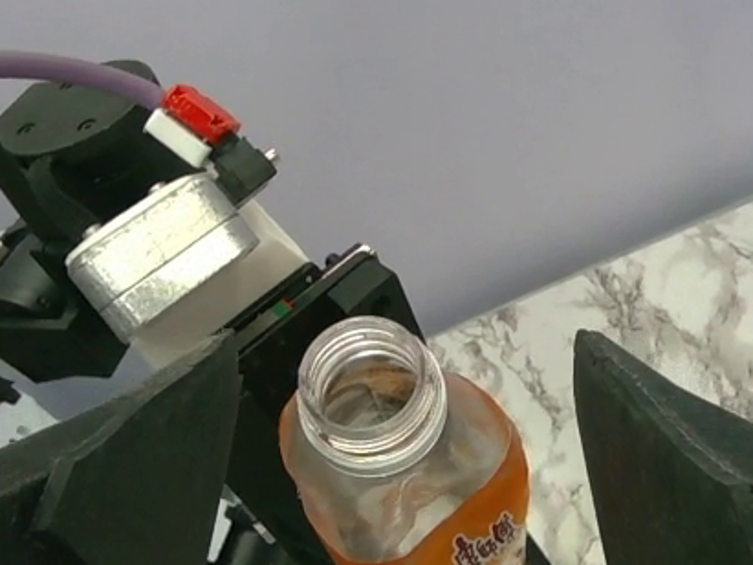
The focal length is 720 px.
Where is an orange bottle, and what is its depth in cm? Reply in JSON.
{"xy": [403, 459], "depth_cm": 15.3}
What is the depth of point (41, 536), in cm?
7.6
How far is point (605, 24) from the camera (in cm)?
71.2
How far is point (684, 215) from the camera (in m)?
0.892
